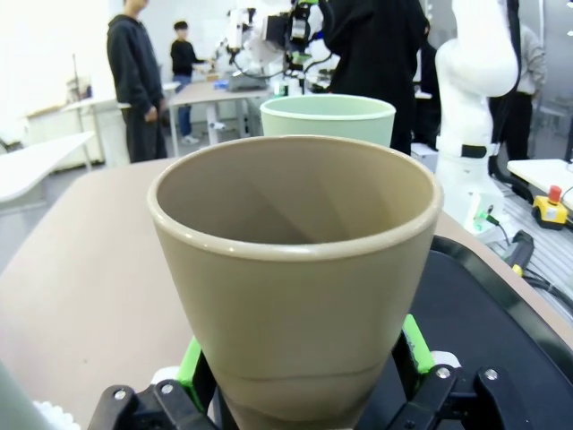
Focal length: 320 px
Estimate the distance from the camera to point (34,188).
Options: 192.8 cm | 78.0 cm | 49.6 cm | 122.7 cm
Answer: 78.0 cm
Camera-to-point (122,133) range?
Options: 627.6 cm | 308.5 cm
Answer: 308.5 cm
depth from camera for point (72,40)
Options: 152.3 cm | 298.2 cm
Answer: 298.2 cm
